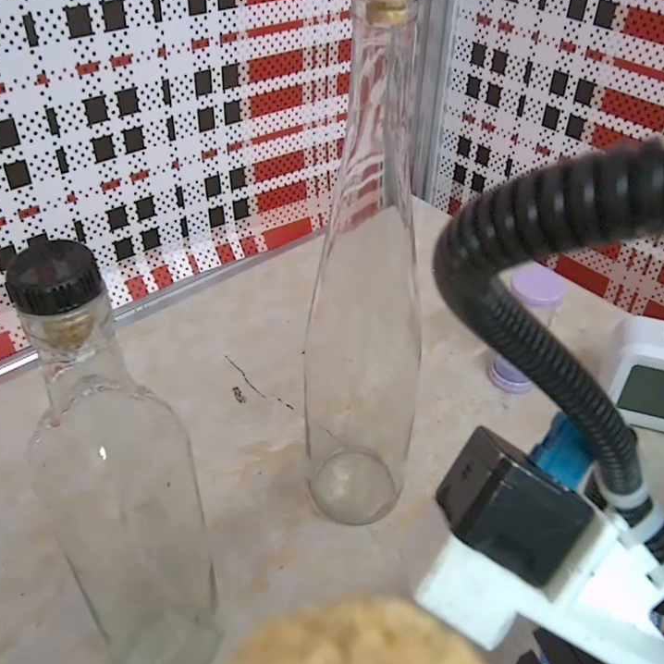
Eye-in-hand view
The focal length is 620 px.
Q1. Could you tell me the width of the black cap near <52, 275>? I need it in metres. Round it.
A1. 0.03

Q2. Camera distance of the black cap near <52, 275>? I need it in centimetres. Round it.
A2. 20

